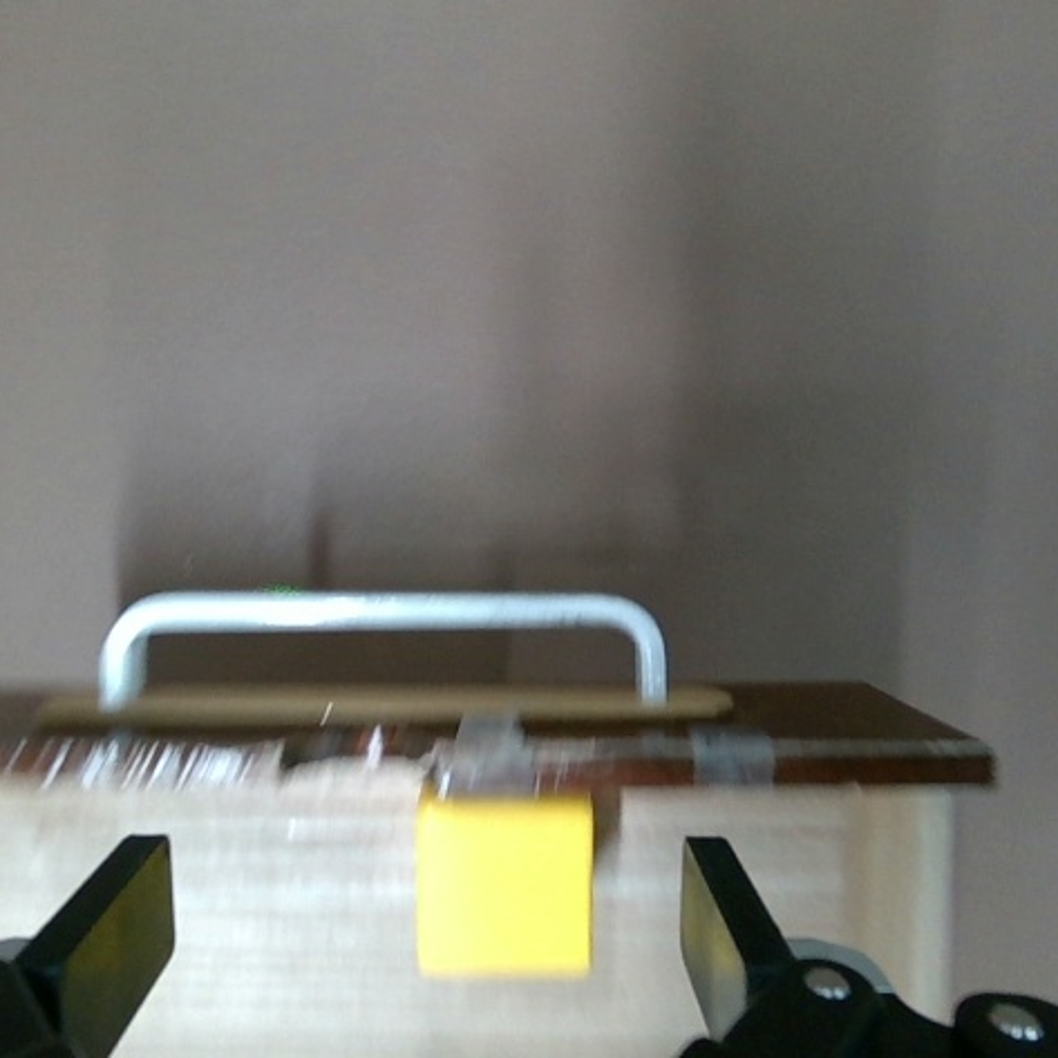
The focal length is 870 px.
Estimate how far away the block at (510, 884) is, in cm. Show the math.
Real size ≈ 5.7 cm
Edge pixels: (417, 884), (593, 884)
Size in pixels = 593 - 417 = 176 px
Distance from the camera = focal length × real size / size in pixels = 870 × 5.7 / 176 = 28.2 cm
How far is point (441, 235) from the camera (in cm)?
37.7
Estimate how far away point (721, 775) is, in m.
0.23
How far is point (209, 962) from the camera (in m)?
0.30
